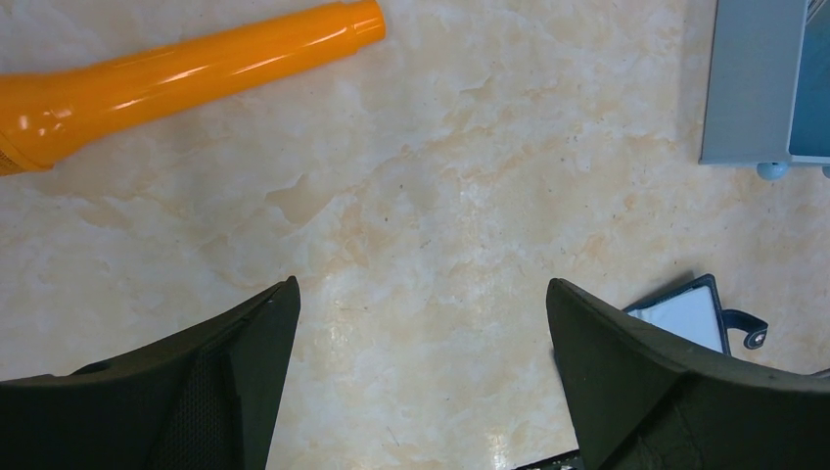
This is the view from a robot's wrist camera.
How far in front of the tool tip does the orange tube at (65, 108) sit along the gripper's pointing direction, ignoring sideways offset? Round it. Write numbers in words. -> Ten centimetres.
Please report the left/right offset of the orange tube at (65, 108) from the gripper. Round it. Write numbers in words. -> Seventeen centimetres to the left.
